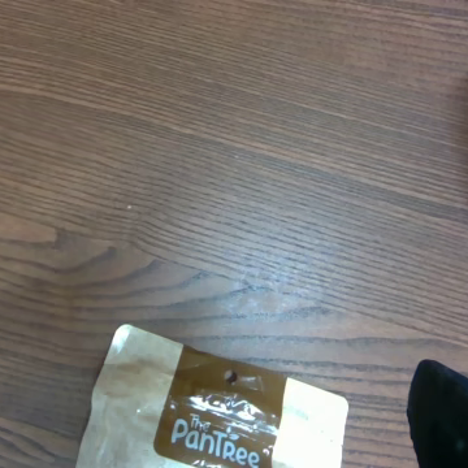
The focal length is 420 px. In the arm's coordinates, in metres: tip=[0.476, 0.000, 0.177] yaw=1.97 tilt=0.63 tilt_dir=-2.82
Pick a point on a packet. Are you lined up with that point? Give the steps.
Packet: at (195, 410)
Where the gripper would land if lowered vertically: (161, 333)
Error right in the image ≈ 0.021 m
Error up in the image ≈ -0.043 m
Image right, in the arm's axes = (cos(yaw), sin(yaw)) = (cos(1.97), sin(1.97)) = (-0.389, 0.921)
Image up, in the arm's axes = (-sin(yaw), cos(yaw)) = (-0.921, -0.389)
Move = error right × image right + error up × image up = 0.021 × (-0.389, 0.921) + (-0.043) × (-0.921, -0.389) = (0.031, 0.036) m
Target = tip + move = (0.476, 0.000) + (0.031, 0.036) = (0.507, 0.036) m
Distance to move = √(0.031² + 0.036²) = 0.048 m
Lined up (within 0.02 m)? 0.048 ≥ 0.02, so no
